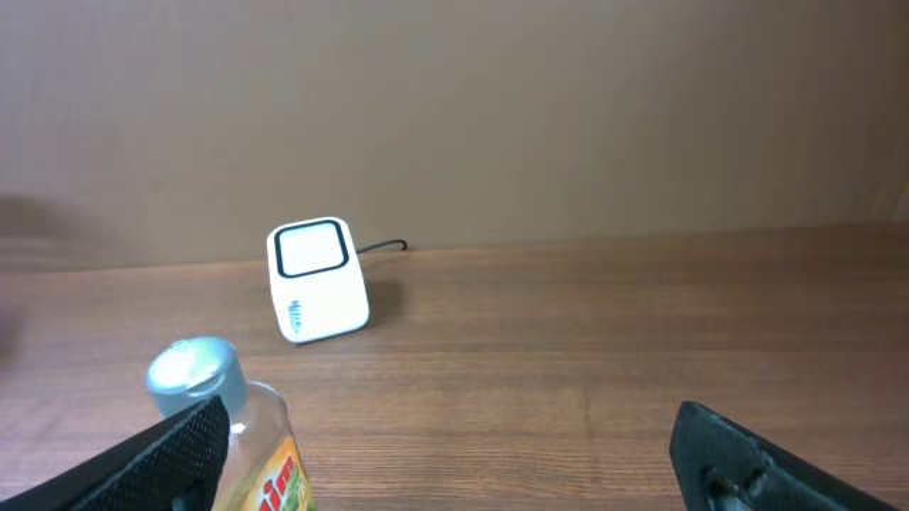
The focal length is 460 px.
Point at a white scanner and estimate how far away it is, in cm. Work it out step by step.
Position in the image: (320, 300)
Opposite edges: (271, 289), (359, 267)
Size in the image = sqrt((359 - 271)^2 + (289 - 267)^2) = 91 px
Physical size: about 8.7 cm
Depth = focal length * physical size / size in the image = 460 * 8.7 / 91 = 44.0 cm
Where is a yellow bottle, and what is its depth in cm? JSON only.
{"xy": [193, 371], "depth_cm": 16.8}
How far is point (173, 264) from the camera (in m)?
0.680
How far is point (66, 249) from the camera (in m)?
0.685
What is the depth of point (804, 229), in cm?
58.4
